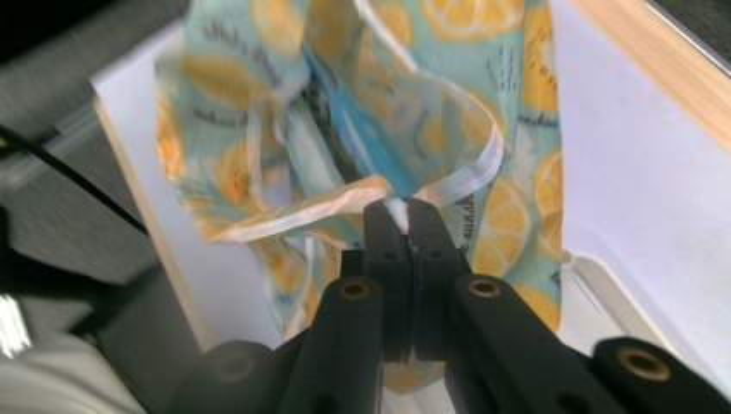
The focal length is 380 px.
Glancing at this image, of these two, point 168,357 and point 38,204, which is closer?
point 168,357

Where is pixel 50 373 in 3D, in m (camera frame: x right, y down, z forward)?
(-0.377, 0.201, 0.447)

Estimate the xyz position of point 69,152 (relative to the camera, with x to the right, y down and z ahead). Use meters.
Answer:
(-1.003, -0.183, 1.263)

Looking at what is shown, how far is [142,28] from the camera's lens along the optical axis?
1336mm

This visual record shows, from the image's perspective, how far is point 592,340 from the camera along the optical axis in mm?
318

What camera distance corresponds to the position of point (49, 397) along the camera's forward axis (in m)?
0.43

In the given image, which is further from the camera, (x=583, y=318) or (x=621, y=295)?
(x=583, y=318)

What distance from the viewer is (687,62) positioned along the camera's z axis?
1.211 feet

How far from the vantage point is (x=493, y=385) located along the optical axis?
0.06 m

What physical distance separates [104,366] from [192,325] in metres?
0.18

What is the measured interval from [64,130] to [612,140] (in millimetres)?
1591

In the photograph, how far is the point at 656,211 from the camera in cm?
33.7

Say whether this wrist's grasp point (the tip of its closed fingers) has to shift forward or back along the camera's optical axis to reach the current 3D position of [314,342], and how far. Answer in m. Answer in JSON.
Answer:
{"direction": "back", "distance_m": 0.054}

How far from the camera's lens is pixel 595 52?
14.98 inches

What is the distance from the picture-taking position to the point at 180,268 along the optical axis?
0.39 metres

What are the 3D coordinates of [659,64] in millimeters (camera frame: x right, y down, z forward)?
(294, -142, 371)

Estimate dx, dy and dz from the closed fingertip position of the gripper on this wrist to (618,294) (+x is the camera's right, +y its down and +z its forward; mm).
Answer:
(195, 64, 187)

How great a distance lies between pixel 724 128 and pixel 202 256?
0.52 m

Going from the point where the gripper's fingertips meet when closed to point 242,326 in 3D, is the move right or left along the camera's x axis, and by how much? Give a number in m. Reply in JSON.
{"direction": "left", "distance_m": 0.130}

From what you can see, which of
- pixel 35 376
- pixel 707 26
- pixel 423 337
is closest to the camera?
pixel 423 337

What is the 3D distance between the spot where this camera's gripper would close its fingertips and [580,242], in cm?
29.7

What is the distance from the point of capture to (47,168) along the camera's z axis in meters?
1.27

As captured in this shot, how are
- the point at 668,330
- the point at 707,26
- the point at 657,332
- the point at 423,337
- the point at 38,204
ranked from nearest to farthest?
the point at 423,337, the point at 657,332, the point at 668,330, the point at 707,26, the point at 38,204

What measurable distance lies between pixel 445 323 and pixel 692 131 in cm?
40.6

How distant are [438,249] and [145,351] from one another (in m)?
0.53

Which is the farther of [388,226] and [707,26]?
[707,26]

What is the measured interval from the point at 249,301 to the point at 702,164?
0.45 m
